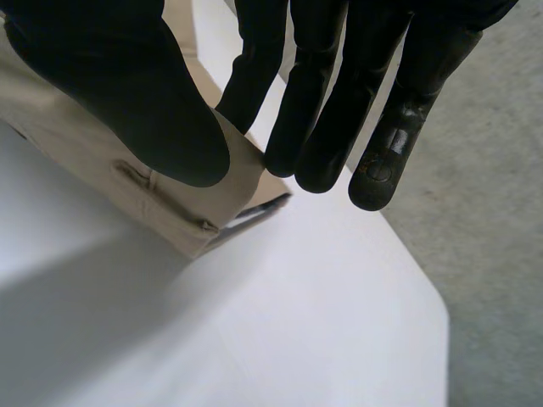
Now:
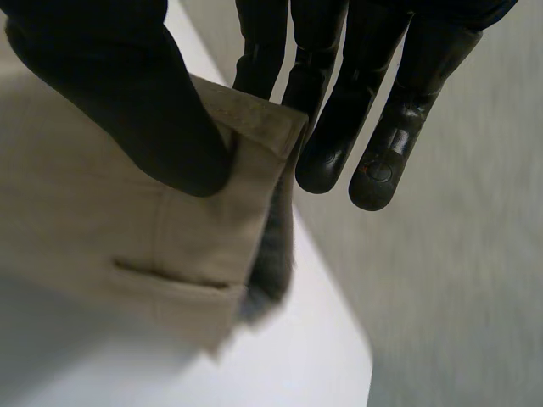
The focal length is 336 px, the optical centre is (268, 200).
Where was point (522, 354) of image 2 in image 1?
out of view
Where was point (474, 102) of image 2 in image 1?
[525, 68]
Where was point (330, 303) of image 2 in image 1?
[404, 262]
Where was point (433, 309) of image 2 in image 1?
[500, 258]
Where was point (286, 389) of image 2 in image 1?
[384, 329]
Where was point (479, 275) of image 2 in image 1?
[542, 224]
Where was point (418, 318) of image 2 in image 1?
[486, 267]
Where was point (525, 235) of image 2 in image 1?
out of view
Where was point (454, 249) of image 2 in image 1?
[515, 204]
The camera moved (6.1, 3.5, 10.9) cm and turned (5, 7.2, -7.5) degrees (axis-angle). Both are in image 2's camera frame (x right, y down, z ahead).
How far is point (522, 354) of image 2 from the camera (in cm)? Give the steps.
In image 1: out of view, so can't triangulate
Depth ≈ 53.7 cm
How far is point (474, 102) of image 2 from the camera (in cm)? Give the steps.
In image 1: (525, 68)
Lens distortion: small
Without the rotation = (525, 68) rotated by (-5, -7.2, 7.5) degrees = (470, 138)
Disparity in y = 138 − 102 = 36 px
Pixels from centre = 138 − 200 = -62 px
Depth = (focal length × move down − pixels from centre × move ahead) / disparity = (336 × 3.5 − (-62) × 10.9) / 36 = (1176 − (-675.8)) / 36 = 1851.8 / 36 = 51.4 cm
